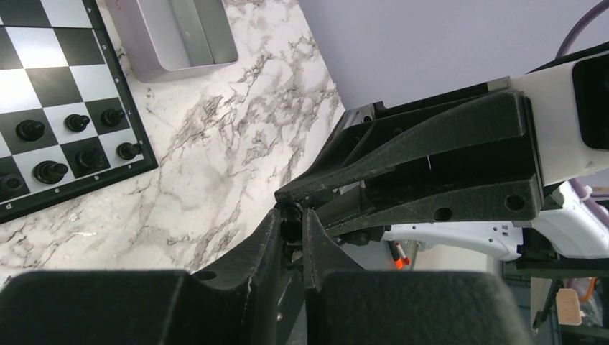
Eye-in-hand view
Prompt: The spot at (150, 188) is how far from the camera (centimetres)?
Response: 34.1 centimetres

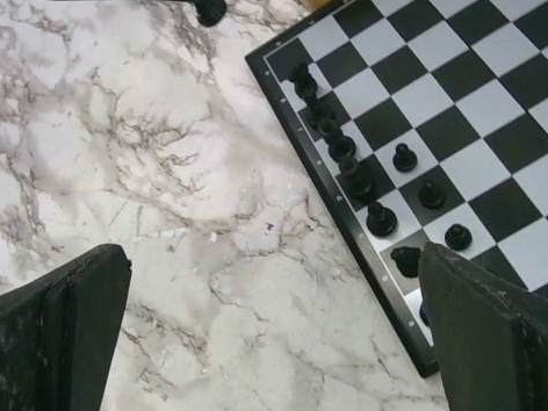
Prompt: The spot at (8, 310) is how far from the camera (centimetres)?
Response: 9.5 centimetres

